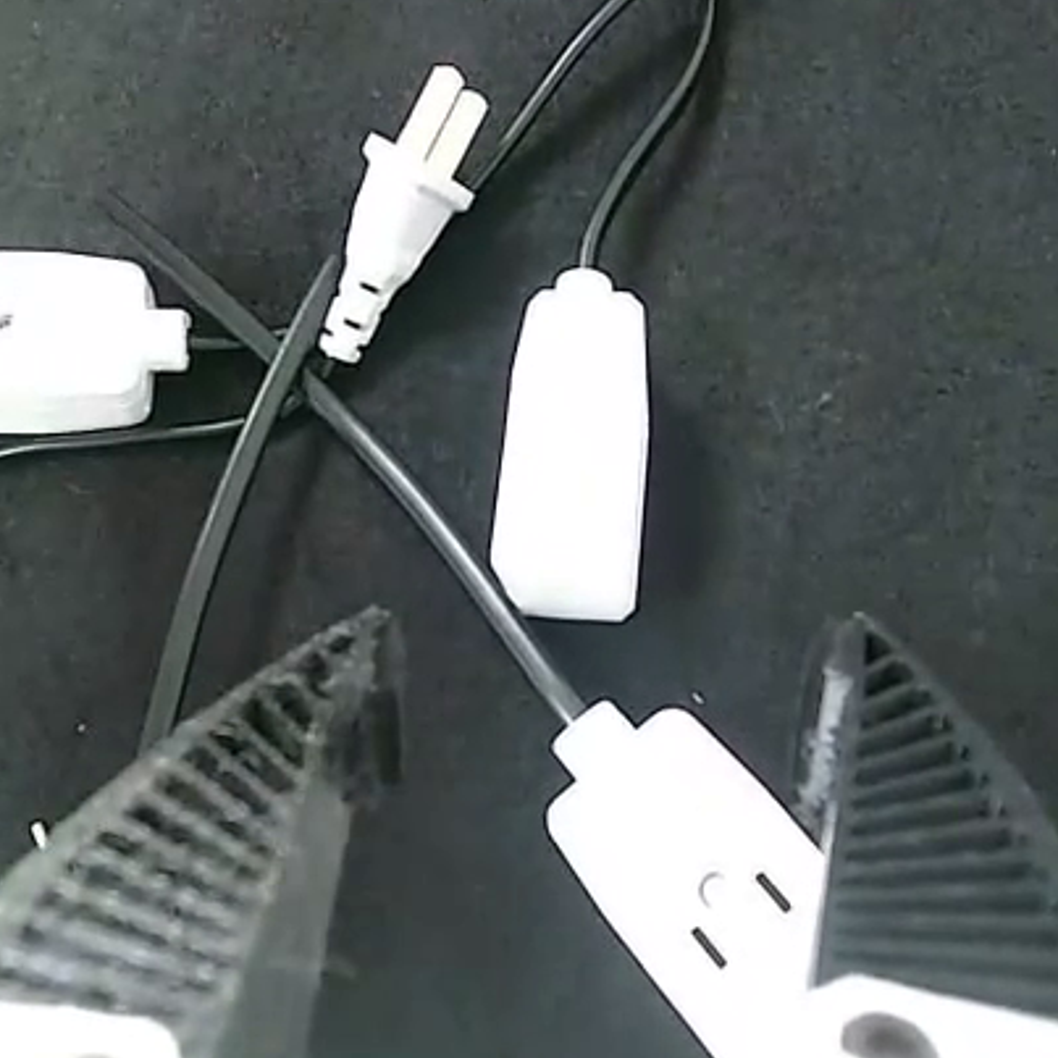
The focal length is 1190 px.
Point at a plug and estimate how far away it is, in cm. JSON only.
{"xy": [397, 208], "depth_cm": 21.2}
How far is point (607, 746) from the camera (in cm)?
17.9
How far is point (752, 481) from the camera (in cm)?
20.0
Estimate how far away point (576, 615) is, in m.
0.19
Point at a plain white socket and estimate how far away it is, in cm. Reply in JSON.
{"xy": [578, 442], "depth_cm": 18.2}
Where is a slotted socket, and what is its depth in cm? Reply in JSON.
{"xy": [14, 342], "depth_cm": 21.3}
